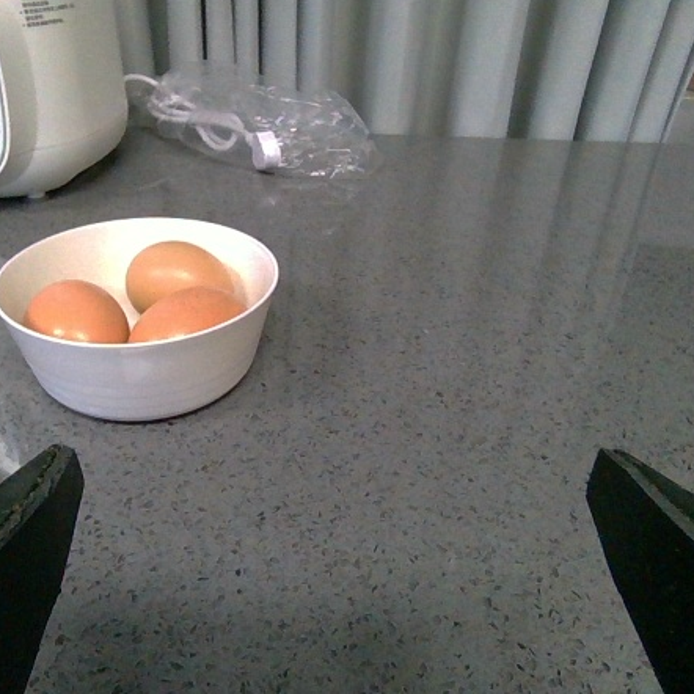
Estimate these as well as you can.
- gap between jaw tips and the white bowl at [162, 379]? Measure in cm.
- 14 cm.
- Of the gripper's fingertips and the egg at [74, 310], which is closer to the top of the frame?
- The egg at [74, 310].
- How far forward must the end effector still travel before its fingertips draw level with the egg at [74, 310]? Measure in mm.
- 143 mm.
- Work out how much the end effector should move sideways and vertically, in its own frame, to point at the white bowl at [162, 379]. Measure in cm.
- Left by 5 cm / down by 6 cm.
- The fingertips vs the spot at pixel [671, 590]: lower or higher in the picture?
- Higher.
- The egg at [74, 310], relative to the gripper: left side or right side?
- Left.
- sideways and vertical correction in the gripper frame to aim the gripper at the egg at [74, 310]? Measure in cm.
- Left by 9 cm / down by 5 cm.
